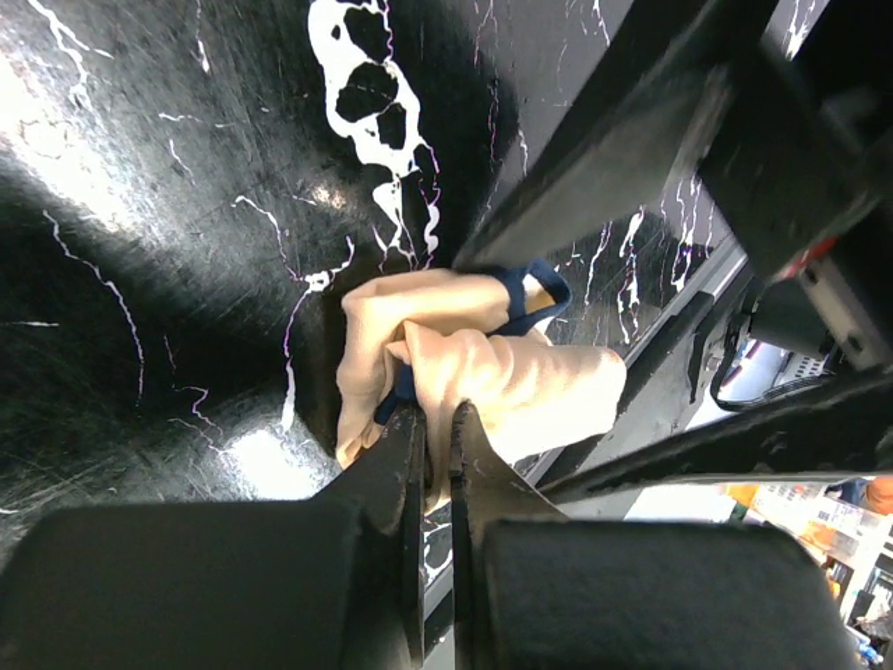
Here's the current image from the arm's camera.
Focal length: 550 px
The distance separating the cloth at x=456, y=338 from the fingertips is 0.9 inches.
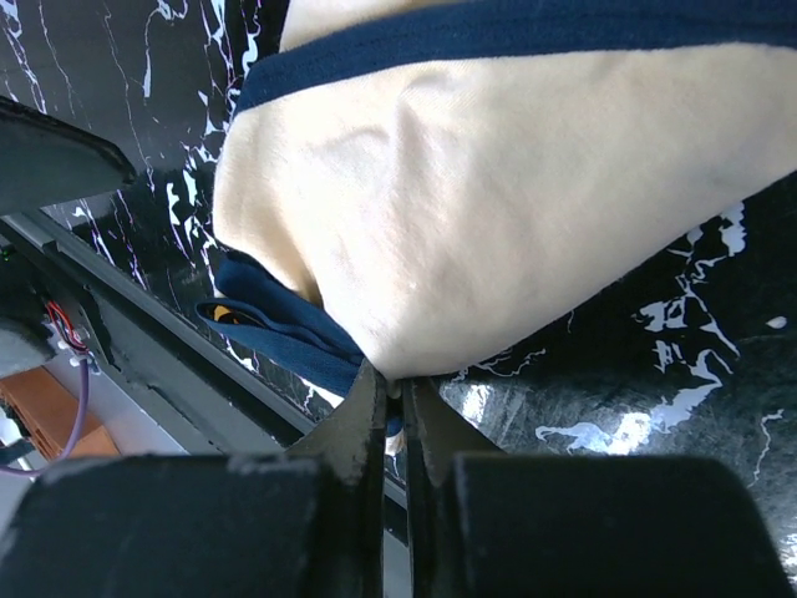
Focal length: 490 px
The distance separating the cloth at x=446, y=171 from the fingertips is 2.9 inches.
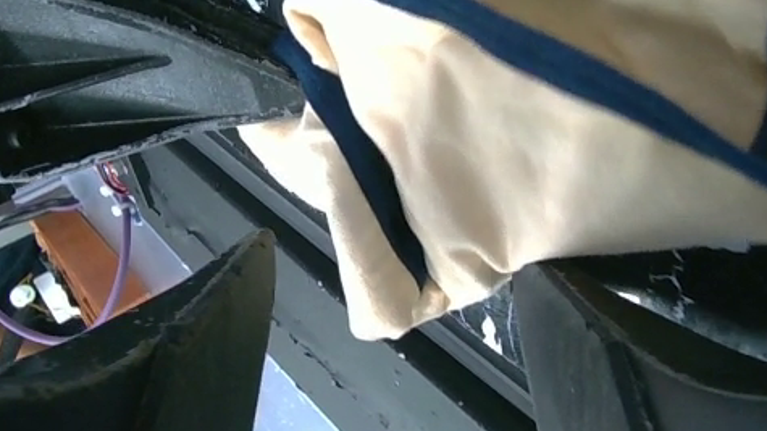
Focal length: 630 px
The distance separating the cloth at x=586, y=33 from the fingertips is 2.9 inches.
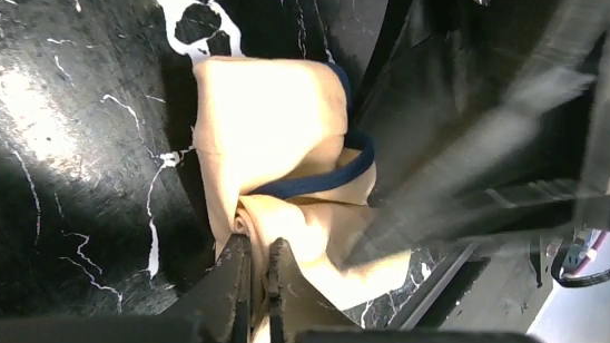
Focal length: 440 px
The distance separating the cloth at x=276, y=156 from the fingertips is 1.3 inches.
